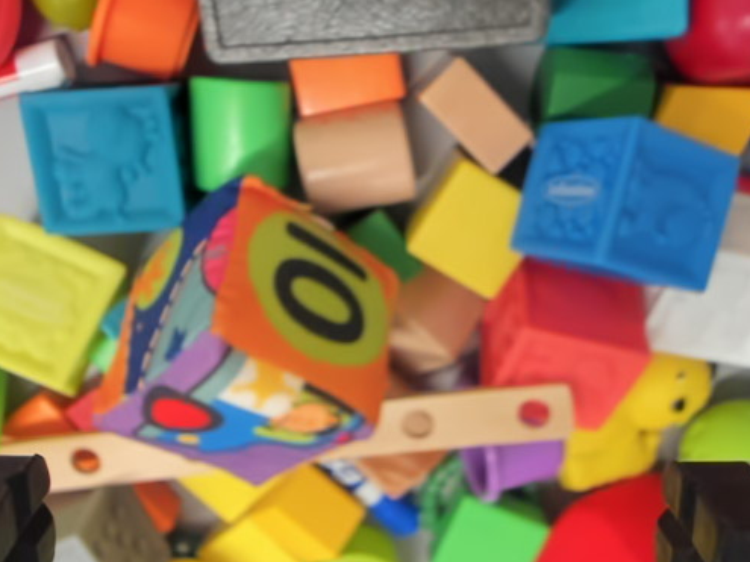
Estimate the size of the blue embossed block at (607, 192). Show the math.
Actual size ~ 7.7 cm
Endpoints: (527, 173), (725, 220)
Apparent size = sqrt((725 - 527)**2 + (220 - 173)**2) = 204 px
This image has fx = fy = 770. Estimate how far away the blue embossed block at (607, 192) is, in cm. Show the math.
Depth = focal length * actual size / apparent size = 770 * 7.7 / 204 = 29.1 cm
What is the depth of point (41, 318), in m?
0.309
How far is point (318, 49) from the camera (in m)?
0.286
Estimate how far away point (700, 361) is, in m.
0.354
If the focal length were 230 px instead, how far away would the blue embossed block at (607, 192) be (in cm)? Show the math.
Depth = focal length * actual size / apparent size = 230 * 7.7 / 204 = 8.7 cm
